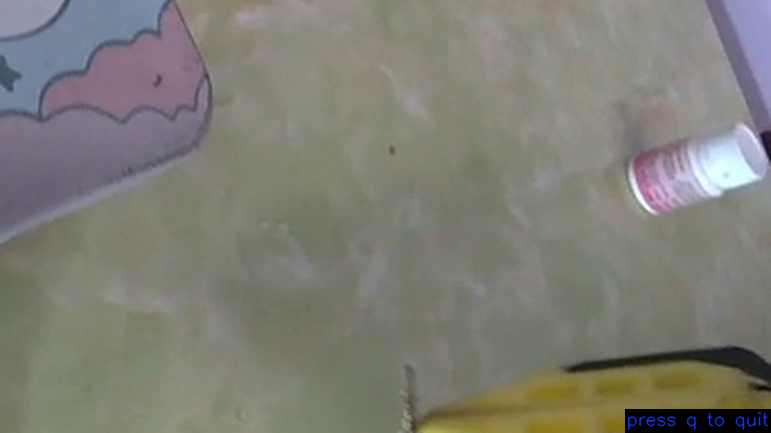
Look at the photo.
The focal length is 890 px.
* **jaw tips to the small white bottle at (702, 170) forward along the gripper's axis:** 10.0 in.
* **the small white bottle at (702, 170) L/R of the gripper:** Right.
